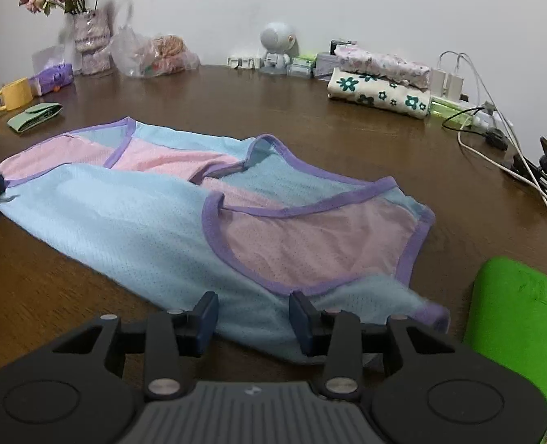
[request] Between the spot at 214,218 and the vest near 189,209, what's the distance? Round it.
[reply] It's about 2 centimeters.
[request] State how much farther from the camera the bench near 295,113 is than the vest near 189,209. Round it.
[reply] 22 centimeters farther.
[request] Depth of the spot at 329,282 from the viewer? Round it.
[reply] Its depth is about 18 centimeters.
